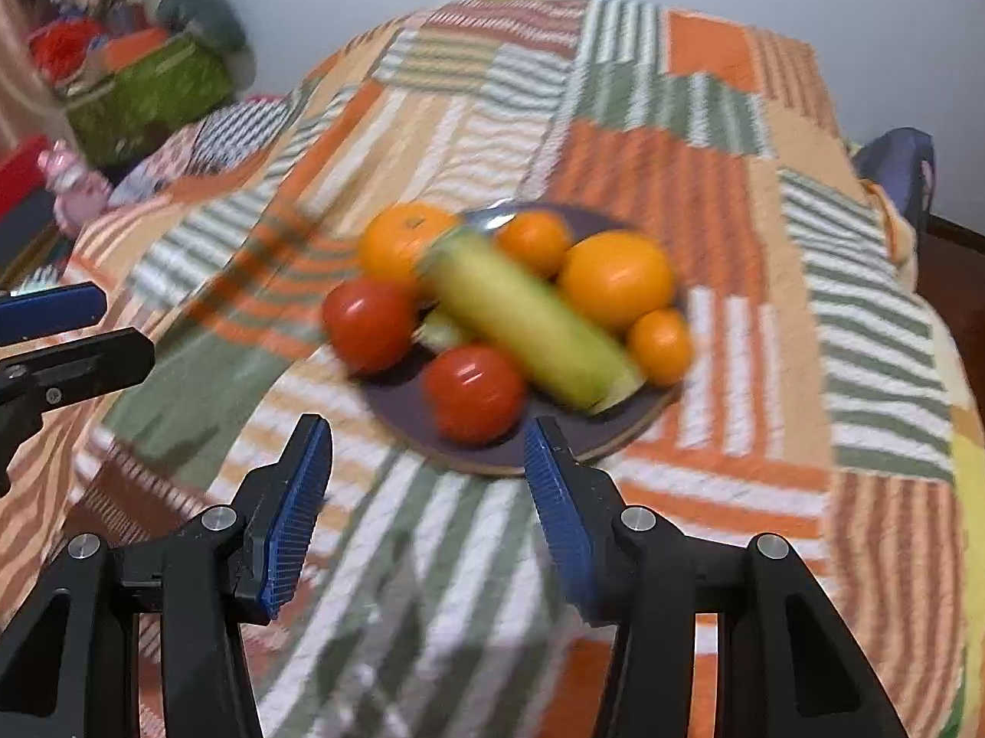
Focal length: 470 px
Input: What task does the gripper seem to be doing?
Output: It seems to be reaching toward a plate of produce on a bed, perhaps to pick something up or after placing it.
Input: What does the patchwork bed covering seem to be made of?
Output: Woven fabric
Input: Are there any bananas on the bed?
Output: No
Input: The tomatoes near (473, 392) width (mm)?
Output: roughly 43 mm
